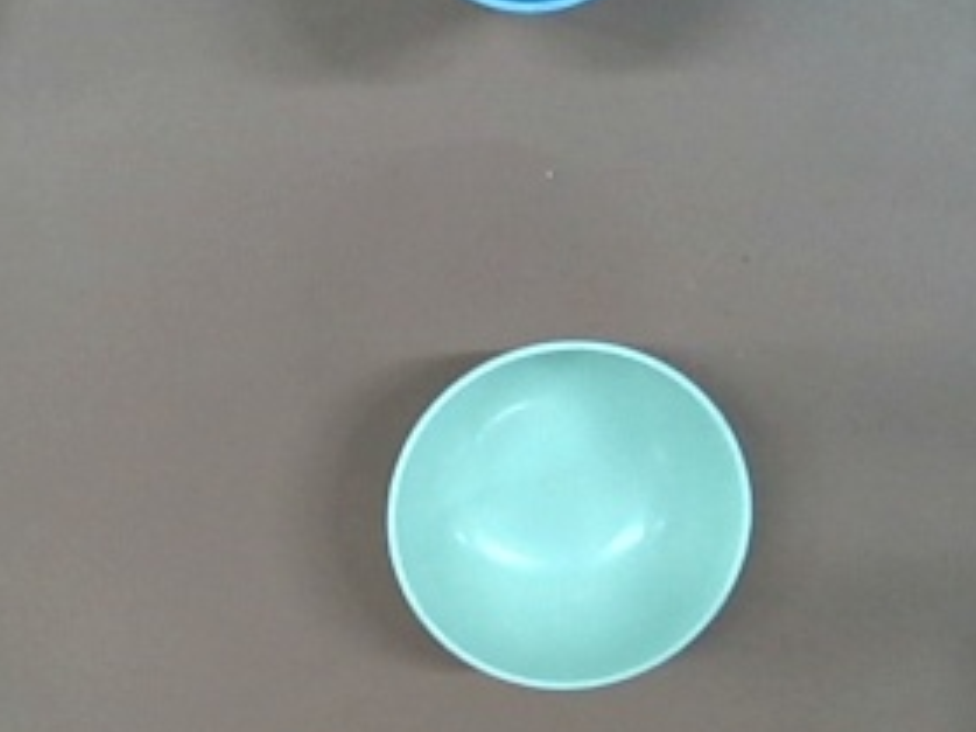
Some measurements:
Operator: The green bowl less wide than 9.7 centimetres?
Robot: no
